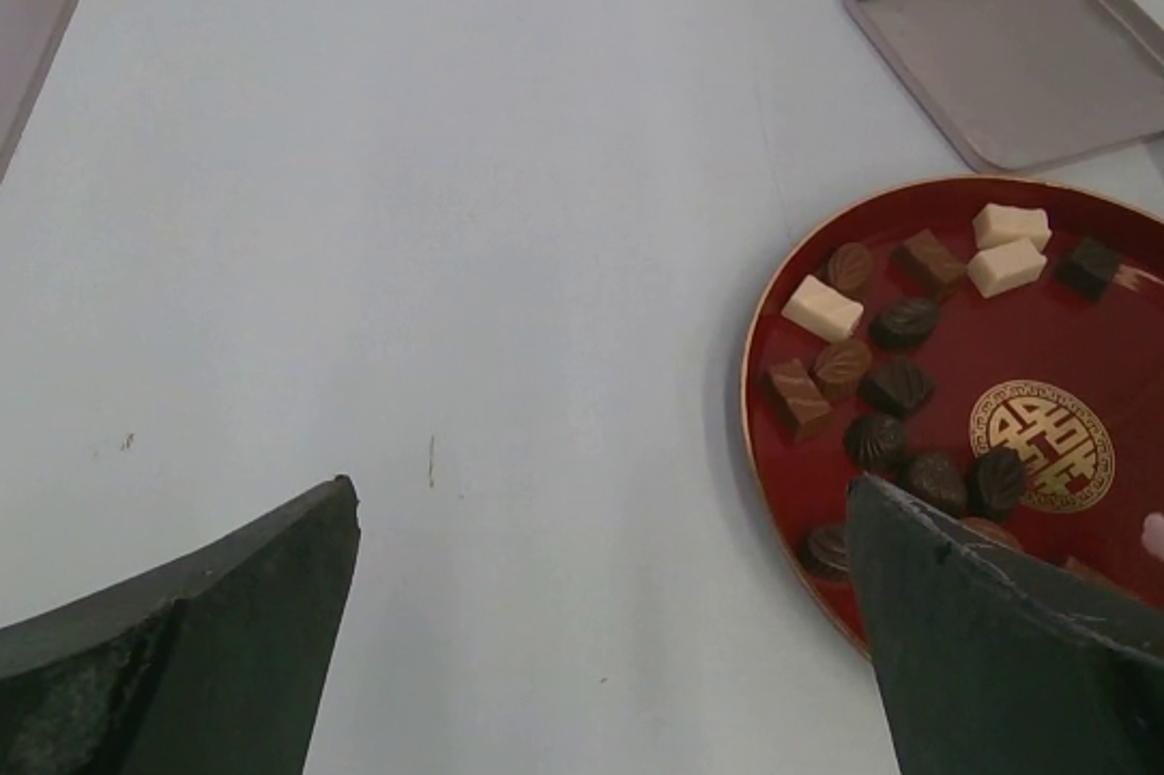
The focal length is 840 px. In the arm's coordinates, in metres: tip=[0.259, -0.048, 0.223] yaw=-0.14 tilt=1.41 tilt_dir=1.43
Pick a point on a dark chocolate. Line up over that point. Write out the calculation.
Dark chocolate: at (903, 325)
Spot straight below the gripper: (583, 712)
Offset right in the image ≈ 0.156 m
Offset up in the image ≈ 0.181 m
Image right, in the arm's axes = (cos(yaw), sin(yaw)) = (cos(-0.14), sin(-0.14)) = (0.990, -0.140)
Image up, in the arm's axes = (-sin(yaw), cos(yaw)) = (0.140, 0.990)
Move = offset right × image right + offset up × image up = 0.156 × (0.990, -0.140) + 0.181 × (0.140, 0.990) = (0.180, 0.157) m
Goal = tip + move = (0.259, -0.048) + (0.180, 0.157) = (0.439, 0.109) m
Distance to move = √(0.180² + 0.157²) = 0.239 m
Lined up before moving (within 0.02 m)? 0.239 ≥ 0.02, so no
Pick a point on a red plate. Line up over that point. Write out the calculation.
Red plate: at (1139, 393)
Spot straight below the gripper: (583, 712)
Offset right in the image ≈ 0.278 m
Offset up in the image ≈ 0.152 m
Image right, in the arm's axes = (cos(yaw), sin(yaw)) = (cos(-0.14), sin(-0.14)) = (0.990, -0.140)
Image up, in the arm's axes = (-sin(yaw), cos(yaw)) = (0.140, 0.990)
Move = offset right × image right + offset up × image up = 0.278 × (0.990, -0.140) + 0.152 × (0.140, 0.990) = (0.297, 0.112) m
Goal = tip + move = (0.259, -0.048) + (0.297, 0.112) = (0.556, 0.064) m
Distance to move = √(0.297² + 0.112²) = 0.317 m
Lined up before moving (within 0.02 m)? 0.317 ≥ 0.02, so no
